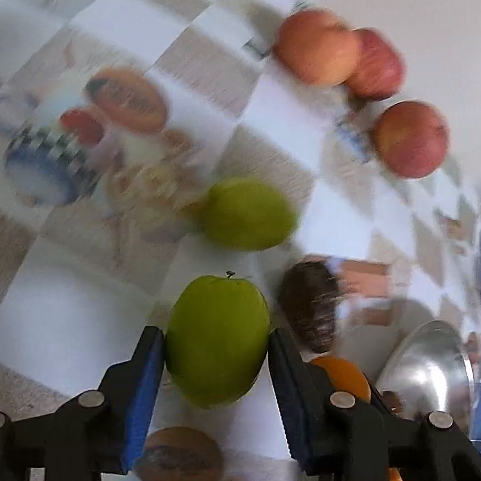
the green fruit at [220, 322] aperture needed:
1.4 in
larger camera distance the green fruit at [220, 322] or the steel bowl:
The steel bowl
